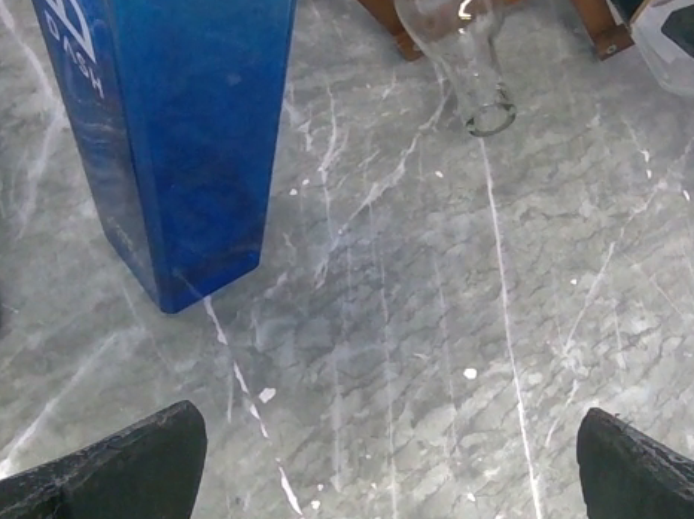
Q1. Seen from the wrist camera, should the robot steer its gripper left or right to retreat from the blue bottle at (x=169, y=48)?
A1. right

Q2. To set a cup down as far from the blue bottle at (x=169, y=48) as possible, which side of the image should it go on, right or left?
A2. right

